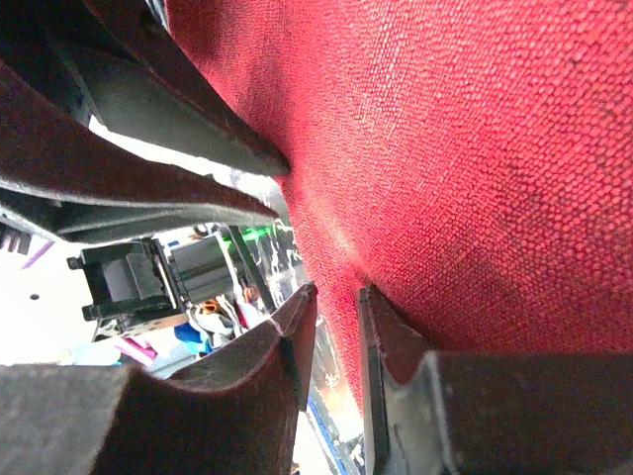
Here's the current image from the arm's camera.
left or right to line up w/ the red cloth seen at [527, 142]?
right
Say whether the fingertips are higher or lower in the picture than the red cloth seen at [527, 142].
lower
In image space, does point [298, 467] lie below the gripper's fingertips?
yes
